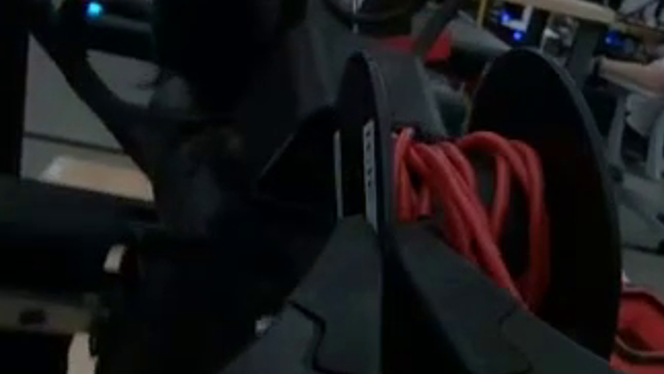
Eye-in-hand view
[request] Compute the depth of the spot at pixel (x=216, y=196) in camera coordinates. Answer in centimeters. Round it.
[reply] 20 centimeters
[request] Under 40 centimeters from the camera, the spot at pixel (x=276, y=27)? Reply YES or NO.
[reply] YES
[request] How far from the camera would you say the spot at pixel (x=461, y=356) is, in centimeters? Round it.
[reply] 7 centimeters
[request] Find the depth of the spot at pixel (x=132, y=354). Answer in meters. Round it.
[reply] 0.17 meters
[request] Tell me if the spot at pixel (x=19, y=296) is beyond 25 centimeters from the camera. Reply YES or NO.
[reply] NO
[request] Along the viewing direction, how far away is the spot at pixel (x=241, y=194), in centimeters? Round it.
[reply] 20 centimeters
